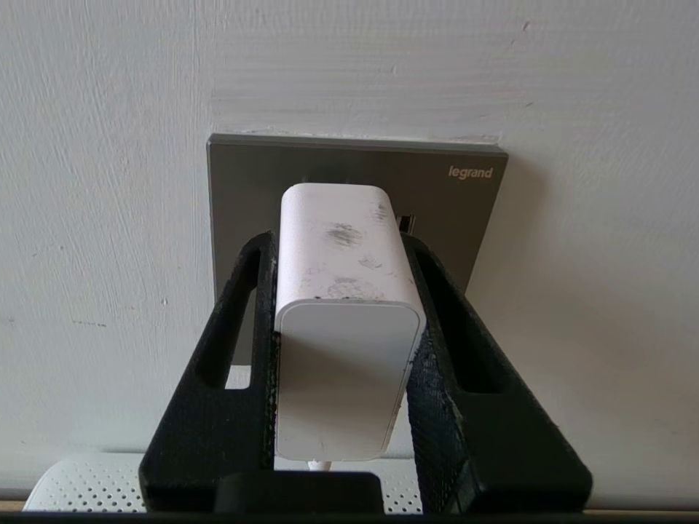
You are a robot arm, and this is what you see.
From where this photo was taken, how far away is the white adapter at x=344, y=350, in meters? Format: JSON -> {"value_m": 0.098}
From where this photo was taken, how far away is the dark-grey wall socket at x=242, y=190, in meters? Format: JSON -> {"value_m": 0.134}
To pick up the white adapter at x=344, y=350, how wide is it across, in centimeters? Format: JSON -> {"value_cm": 3.0}
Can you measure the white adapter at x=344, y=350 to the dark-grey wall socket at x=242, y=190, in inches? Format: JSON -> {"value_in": 2.3}
